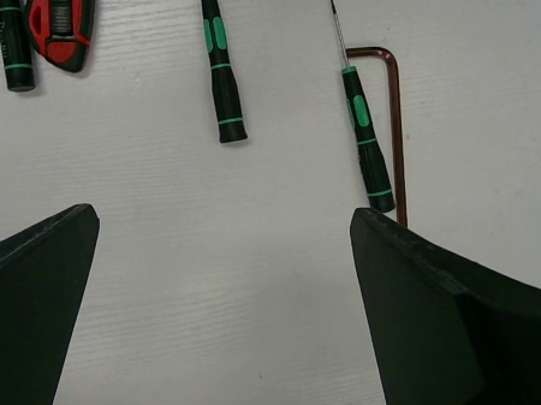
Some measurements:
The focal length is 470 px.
Query: With a dark bar growing down from the image's top, would the green screwdriver @ (372,160) stay uncovered longer than the thick green-handled screwdriver @ (225,85)?
Result: Yes
Query: If you stuck a marker halfway between the thick green-handled screwdriver @ (225,85) and the green screwdriver @ (372,160), which side of the marker would the thick green-handled screwdriver @ (225,85) be on, left or right?
Result: Left
Query: If a right-to-left scan line sweeps across the photo, does it pass the gripper before or after the green screwdriver @ (372,160)?
Result: After
